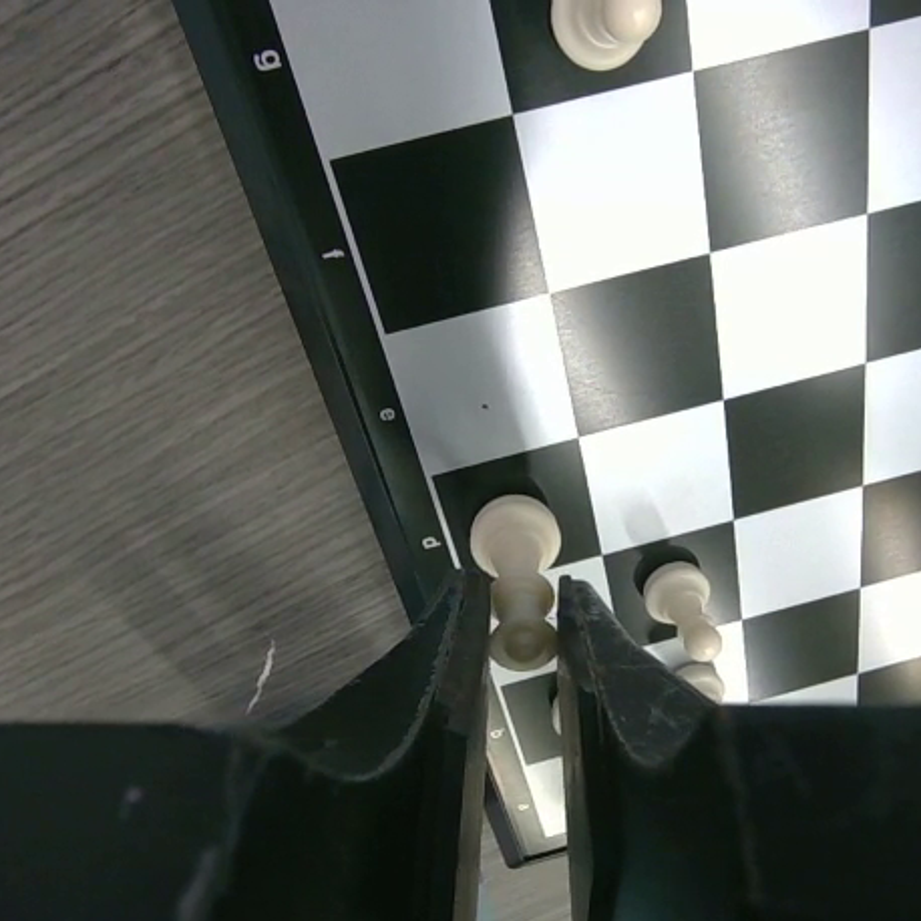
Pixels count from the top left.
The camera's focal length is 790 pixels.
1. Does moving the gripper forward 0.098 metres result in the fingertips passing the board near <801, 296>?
yes
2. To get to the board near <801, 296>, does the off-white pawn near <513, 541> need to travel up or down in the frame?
up
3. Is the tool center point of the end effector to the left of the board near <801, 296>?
yes
